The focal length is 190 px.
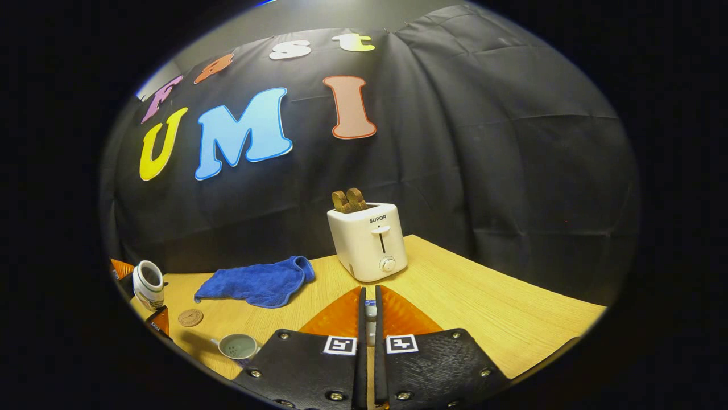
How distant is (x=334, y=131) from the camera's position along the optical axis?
1.672ft

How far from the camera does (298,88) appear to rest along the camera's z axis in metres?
0.454

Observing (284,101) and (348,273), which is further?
(284,101)

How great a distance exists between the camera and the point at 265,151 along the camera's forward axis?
0.441 metres

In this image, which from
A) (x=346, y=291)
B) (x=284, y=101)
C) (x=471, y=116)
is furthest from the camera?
(x=284, y=101)

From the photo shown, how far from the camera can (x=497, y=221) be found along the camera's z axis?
392mm

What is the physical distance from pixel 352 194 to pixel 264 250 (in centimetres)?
32.6

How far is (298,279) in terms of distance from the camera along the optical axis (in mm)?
351

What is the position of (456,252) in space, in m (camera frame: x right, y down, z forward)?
(0.291, 0.153, 0.512)

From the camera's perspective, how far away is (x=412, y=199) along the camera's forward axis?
0.587 meters

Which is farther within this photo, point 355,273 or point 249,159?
point 249,159

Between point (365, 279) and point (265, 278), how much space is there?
240mm

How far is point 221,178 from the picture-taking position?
40.1 cm

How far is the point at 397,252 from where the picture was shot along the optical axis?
332 millimetres

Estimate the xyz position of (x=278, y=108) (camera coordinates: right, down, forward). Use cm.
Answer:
(-26.5, -35.7, 44.0)

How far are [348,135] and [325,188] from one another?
0.206 meters

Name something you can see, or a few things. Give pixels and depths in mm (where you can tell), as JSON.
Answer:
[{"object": "white toaster", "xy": [367, 242], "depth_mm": 313}, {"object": "blue cloth", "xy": [256, 281], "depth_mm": 339}, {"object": "small teapot lid", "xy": [371, 316]}, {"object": "round brown coaster", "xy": [189, 318]}, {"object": "bottle", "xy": [148, 283]}]

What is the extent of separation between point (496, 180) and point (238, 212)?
70.9 centimetres
